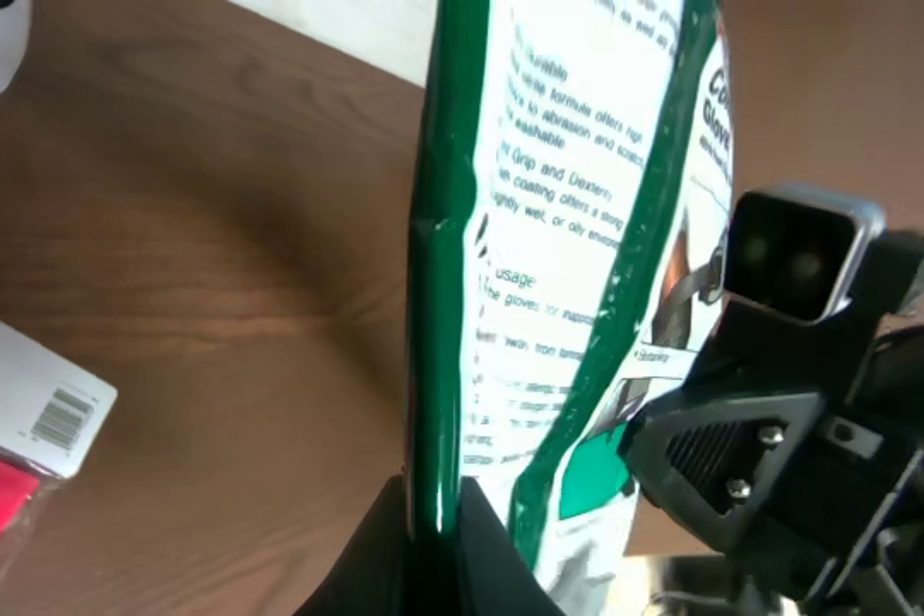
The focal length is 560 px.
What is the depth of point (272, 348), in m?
0.50
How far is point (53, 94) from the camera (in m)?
0.42
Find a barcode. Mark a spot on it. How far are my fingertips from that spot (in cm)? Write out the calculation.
Where the fingertips would meet: pixel (426, 506), depth ≈ 9.5 cm
Barcode: pixel (60, 420), depth ≈ 34.0 cm
Ahead = object depth − fingertip depth = 34.0 − 9.5 = 24.5 cm
Right of the fingertips ≈ -22.8 cm
Down from the fingertips ≈ 3.5 cm
Distance = √(ahead² + right² + down²) = √(24.5² + (-22.8)² + 3.5²) = 33.7 cm
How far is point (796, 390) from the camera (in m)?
0.19
